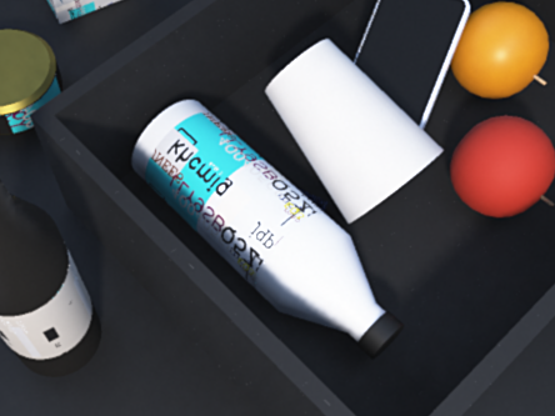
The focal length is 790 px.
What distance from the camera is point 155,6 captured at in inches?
26.84

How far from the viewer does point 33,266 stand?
15.69 inches

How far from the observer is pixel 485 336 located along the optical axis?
54.6 centimetres

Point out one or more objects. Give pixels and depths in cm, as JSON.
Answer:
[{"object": "bottle", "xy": [10, 259], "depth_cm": 38.6}, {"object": "can", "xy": [4, 80], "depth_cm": 59.6}, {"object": "cup", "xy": [349, 129], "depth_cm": 51.2}]

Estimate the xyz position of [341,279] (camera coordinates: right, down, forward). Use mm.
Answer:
(40, 45, 499)

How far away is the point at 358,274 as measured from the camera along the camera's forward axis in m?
0.507

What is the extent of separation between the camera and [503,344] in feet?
1.382

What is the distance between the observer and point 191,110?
548 millimetres

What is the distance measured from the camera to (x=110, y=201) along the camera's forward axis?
0.461 metres

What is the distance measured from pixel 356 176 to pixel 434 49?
137mm

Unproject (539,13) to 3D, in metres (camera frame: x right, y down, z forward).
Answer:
(0.214, -0.160, 0.662)

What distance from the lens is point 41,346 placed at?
1.538 ft
